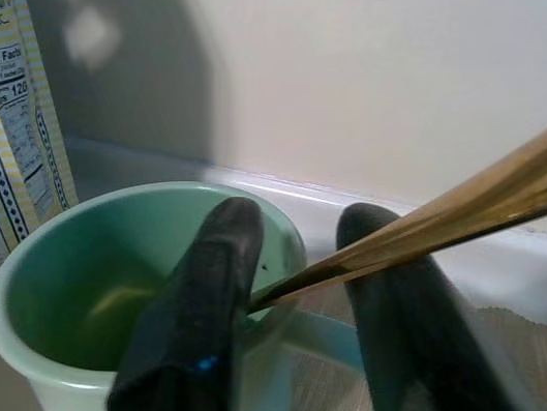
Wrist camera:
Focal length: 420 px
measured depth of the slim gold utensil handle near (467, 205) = 0.063 m
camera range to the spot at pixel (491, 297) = 0.213 m
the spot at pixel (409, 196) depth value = 0.223 m
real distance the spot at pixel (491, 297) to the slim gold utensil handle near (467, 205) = 0.176 m
